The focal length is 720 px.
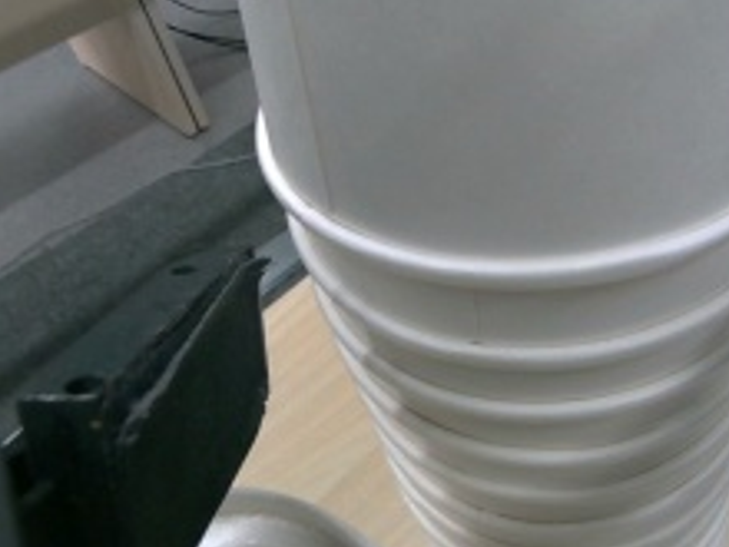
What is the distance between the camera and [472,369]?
0.332ft

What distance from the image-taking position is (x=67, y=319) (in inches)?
56.03

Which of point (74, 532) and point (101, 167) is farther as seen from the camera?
point (101, 167)

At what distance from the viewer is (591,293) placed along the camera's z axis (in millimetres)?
87

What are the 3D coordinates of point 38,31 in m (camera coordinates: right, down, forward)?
(-0.602, -0.457, 1.439)

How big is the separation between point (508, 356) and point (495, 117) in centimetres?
3.5

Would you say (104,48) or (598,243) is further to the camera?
(104,48)

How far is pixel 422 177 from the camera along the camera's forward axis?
0.08 metres

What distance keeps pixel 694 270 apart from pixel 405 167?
0.04 meters

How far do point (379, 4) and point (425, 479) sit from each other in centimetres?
7.9

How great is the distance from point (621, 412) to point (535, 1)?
6.3cm

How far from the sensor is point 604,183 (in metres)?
0.08

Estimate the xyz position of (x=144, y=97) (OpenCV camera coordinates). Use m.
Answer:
(-0.527, -0.432, 1.844)

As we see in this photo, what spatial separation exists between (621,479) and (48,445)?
0.288ft

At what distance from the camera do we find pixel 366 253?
94mm

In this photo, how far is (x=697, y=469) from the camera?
0.406 ft

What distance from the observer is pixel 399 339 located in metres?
0.10

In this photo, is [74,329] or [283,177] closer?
[283,177]

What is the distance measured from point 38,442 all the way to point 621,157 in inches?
2.47

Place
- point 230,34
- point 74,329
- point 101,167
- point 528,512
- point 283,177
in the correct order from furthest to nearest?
point 230,34
point 101,167
point 74,329
point 528,512
point 283,177

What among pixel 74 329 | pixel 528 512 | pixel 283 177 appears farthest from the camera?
pixel 74 329

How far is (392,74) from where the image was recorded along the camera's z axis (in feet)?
0.25

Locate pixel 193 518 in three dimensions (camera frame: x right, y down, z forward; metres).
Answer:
(-0.017, 0.026, 0.082)
